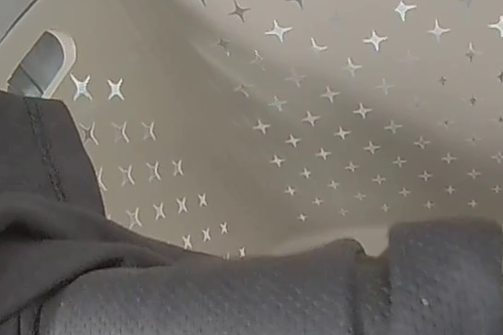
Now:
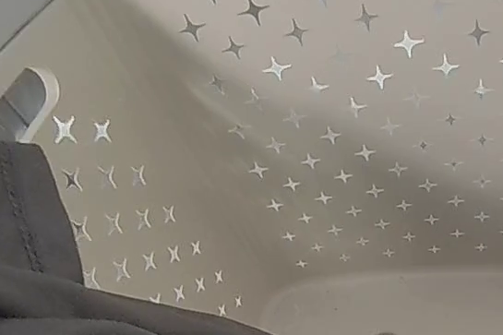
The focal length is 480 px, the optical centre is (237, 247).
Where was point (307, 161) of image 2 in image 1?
[308, 118]
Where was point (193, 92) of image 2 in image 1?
[200, 53]
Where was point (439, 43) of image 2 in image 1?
[432, 9]
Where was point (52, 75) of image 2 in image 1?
[69, 37]
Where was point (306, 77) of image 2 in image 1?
[307, 39]
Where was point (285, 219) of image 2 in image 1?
[287, 174]
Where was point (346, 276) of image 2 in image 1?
[345, 230]
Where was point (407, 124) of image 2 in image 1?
[401, 84]
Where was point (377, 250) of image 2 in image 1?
[374, 205]
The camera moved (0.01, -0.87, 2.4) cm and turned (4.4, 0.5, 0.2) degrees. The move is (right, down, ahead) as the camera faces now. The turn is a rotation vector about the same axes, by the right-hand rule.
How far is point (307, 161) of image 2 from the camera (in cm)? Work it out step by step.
Match in image 1: (308, 118)
Lens distortion: small
Without the rotation = (308, 118) rotated by (-4.4, -0.5, -0.2) degrees = (302, 157)
Disparity in x = 302 - 307 = -5 px, too small to triangulate
Estimated depth ≈ 34.6 cm
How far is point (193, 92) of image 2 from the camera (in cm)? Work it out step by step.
Match in image 1: (200, 53)
Lens distortion: too large to triangulate
Estimated depth ≈ 30.9 cm
